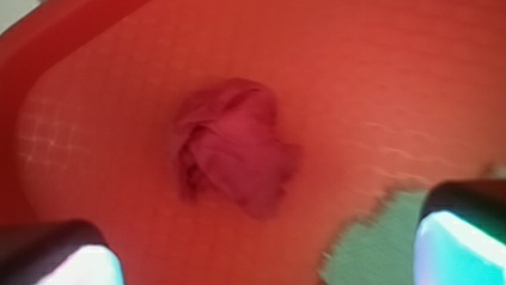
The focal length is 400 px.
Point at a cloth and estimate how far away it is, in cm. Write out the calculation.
Pixel: (231, 152)
Edge pixels: (222, 194), (252, 81)
Size in the image = sqrt((252 - 222)**2 + (194 - 81)**2) = 117 px
Real size ~ 3.7 cm
Distance from the camera = focal length * real size / size in the image = 400 * 3.7 / 117 = 12.6 cm
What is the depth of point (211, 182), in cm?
13.1
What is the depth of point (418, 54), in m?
0.155
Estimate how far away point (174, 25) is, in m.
0.159
